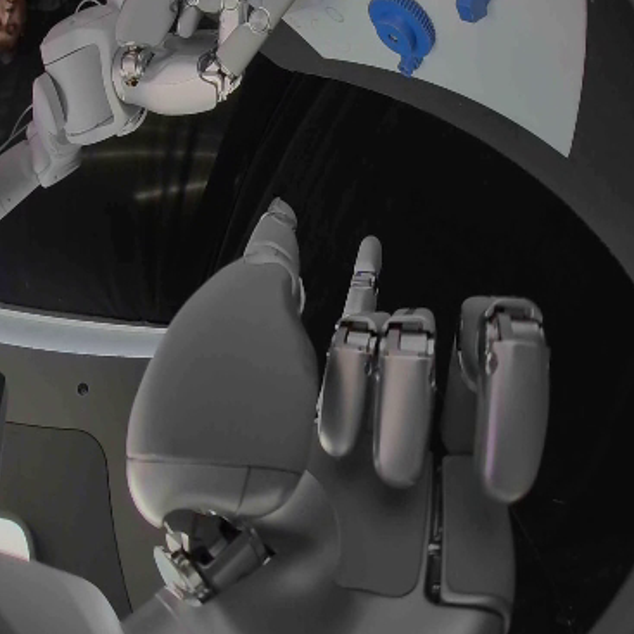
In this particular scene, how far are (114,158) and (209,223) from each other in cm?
63.2

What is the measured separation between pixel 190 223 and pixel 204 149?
1.186 ft

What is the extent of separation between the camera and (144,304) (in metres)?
1.277

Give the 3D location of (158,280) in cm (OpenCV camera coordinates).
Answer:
(-99.4, -16.5, 124.9)

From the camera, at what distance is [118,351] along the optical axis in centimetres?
111.5

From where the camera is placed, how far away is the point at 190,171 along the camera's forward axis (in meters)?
1.007

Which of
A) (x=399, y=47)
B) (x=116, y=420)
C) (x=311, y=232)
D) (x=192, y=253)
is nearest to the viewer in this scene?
(x=399, y=47)

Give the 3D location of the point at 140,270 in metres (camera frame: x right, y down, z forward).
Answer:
(-1.041, -0.201, 1.129)

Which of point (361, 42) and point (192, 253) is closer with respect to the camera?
point (361, 42)

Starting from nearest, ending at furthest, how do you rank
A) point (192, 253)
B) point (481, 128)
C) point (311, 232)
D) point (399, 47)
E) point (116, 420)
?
point (399, 47), point (481, 128), point (311, 232), point (116, 420), point (192, 253)

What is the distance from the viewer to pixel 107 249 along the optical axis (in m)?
0.925

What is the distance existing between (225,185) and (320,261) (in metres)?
0.852

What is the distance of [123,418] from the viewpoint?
3.250 feet

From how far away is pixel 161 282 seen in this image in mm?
1267

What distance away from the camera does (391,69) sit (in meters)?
0.220

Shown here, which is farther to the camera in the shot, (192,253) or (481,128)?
(192,253)

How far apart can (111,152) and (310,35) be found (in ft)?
3.406

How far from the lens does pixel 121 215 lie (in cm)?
88.1

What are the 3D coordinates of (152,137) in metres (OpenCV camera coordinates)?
(-0.756, -0.649, 0.777)

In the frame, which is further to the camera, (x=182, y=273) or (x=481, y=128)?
(x=182, y=273)

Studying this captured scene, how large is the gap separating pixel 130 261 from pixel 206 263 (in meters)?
0.494

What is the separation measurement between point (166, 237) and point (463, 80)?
1410 millimetres

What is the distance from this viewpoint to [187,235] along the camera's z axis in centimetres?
121.7
